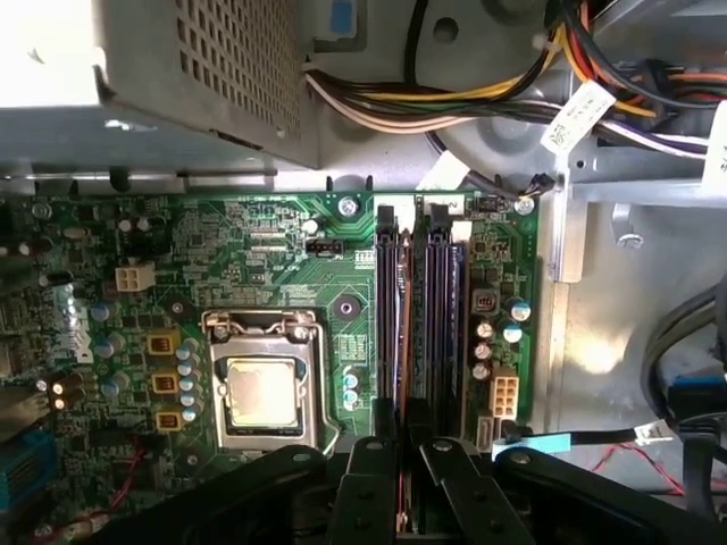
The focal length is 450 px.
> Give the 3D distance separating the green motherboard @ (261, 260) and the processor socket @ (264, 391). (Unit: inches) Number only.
2.3
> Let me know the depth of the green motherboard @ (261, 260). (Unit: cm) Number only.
19.3
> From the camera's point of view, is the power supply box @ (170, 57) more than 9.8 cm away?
no
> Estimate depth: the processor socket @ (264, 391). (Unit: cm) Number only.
19.9
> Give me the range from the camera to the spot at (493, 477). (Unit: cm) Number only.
10.5
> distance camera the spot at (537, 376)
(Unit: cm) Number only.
21.1
